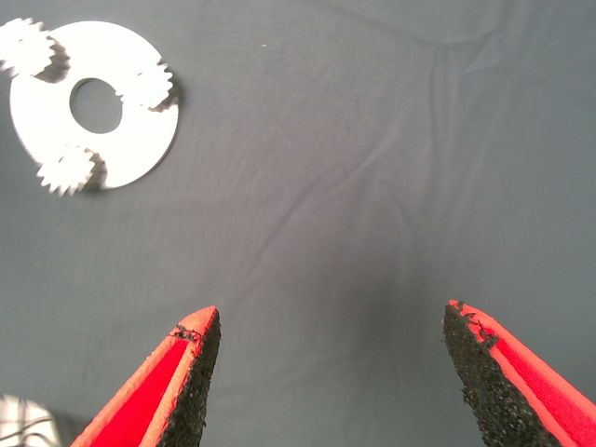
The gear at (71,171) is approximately 4.6 centimetres in width.
